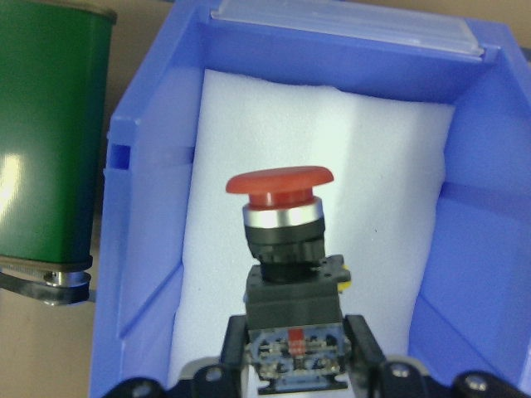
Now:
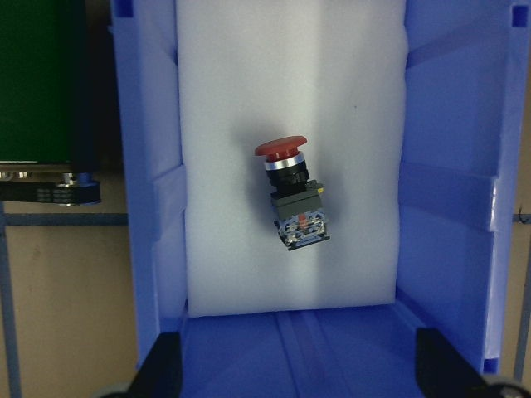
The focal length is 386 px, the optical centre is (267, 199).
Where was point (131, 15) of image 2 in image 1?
[126, 166]
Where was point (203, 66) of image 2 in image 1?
[219, 169]
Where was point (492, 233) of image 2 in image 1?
out of view
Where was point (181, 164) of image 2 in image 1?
[179, 266]
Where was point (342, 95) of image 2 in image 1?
[363, 217]
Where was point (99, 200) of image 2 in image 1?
[87, 299]
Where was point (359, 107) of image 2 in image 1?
[380, 232]
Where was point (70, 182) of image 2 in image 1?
[59, 282]
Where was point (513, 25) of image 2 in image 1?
out of view
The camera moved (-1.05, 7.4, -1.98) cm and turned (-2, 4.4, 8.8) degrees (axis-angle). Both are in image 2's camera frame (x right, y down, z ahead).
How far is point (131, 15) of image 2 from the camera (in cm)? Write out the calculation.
Same point in image 1: (126, 166)
Lens distortion: small
Without the rotation = (126, 166) rotated by (2, -4.4, -8.8) degrees = (86, 176)
Parallax in y = 176 − 15 = 161 px
Pixels from centre = 176 − 199 = -23 px
Depth = (focal length × move down − pixels from centre × move ahead) / parallax = (386 × 7.4 − (-23) × (-1.98)) / 161 = (2856.4 − 45.54) / 161 = 2810.86 / 161 = 17.5 cm
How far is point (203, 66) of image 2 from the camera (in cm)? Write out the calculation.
Same point in image 1: (219, 169)
Lens distortion: small
Without the rotation = (219, 169) rotated by (2, -4.4, -8.8) degrees = (183, 165)
Parallax in y = 165 − 66 = 99 px
Pixels from centre = 165 − 199 = -34 px
Depth = (focal length × move down − pixels from centre × move ahead) / parallax = (386 × 7.4 − (-34) × (-1.98)) / 99 = (2856.4 − 67.32) / 99 = 2789.08 / 99 = 28.2 cm
